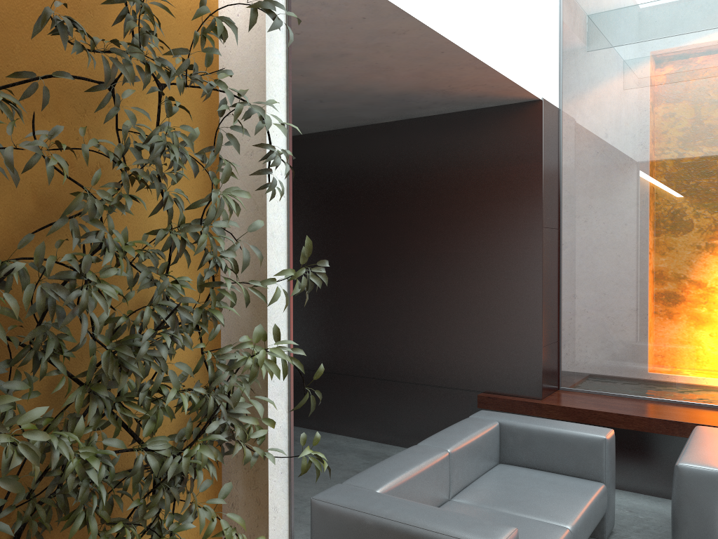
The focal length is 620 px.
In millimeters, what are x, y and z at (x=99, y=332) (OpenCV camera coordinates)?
(-749, 181, 1792)

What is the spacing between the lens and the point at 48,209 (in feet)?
6.20

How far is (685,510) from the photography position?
3.25 m

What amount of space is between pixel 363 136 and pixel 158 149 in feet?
13.8

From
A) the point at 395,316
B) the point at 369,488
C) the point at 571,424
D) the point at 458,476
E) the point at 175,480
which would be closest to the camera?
the point at 175,480

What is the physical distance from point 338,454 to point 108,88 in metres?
4.29

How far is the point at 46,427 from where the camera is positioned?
5.90 feet

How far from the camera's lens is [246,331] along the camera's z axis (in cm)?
240

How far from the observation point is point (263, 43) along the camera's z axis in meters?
2.32

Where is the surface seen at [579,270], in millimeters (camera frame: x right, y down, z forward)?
(1867, 9, 5265)

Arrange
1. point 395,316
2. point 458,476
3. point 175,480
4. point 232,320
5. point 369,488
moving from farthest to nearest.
point 395,316, point 458,476, point 369,488, point 232,320, point 175,480

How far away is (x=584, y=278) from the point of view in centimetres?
524

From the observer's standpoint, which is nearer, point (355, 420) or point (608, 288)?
point (608, 288)

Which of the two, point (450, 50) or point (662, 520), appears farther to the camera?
point (662, 520)

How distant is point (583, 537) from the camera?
3.28 meters

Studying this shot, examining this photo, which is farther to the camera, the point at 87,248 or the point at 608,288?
the point at 608,288

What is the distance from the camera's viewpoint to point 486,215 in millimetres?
5220

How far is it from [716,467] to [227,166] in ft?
9.56

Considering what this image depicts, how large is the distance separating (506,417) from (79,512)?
9.93ft

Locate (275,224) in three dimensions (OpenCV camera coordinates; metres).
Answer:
(-0.32, -0.17, 2.37)

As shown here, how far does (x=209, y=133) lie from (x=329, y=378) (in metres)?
4.11

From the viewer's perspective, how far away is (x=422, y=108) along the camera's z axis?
5227 millimetres

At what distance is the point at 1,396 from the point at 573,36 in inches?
206
